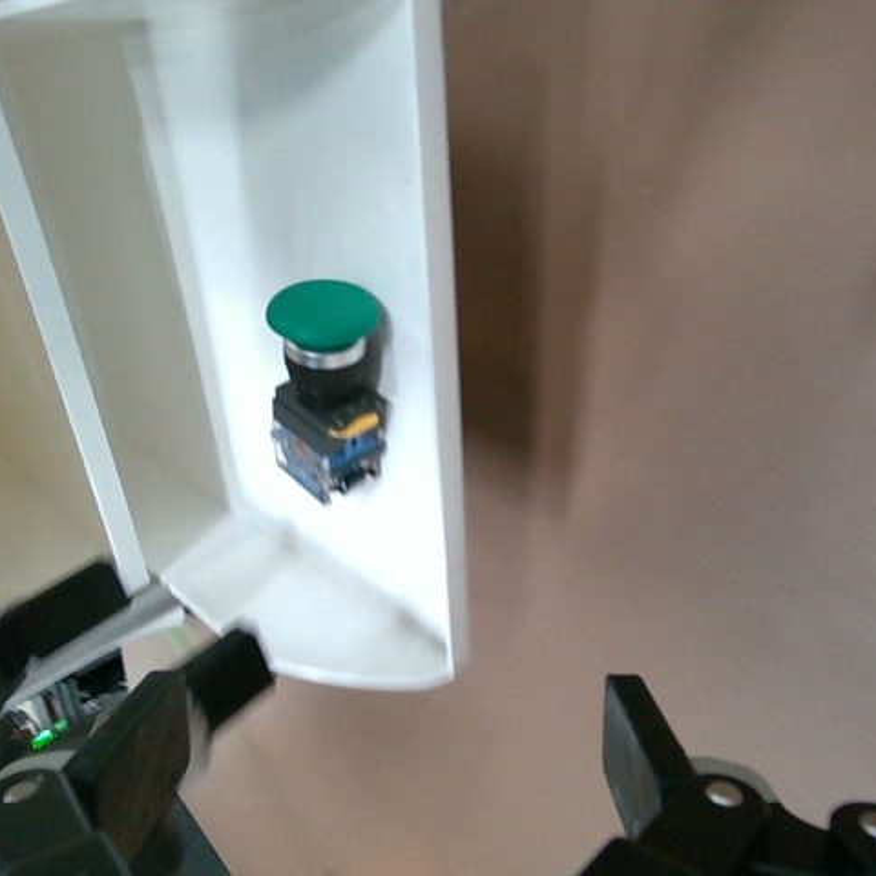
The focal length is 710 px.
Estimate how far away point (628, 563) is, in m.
0.32
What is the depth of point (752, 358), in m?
0.24
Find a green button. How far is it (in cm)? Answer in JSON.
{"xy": [318, 314], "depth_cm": 23.7}
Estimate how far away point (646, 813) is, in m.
0.12
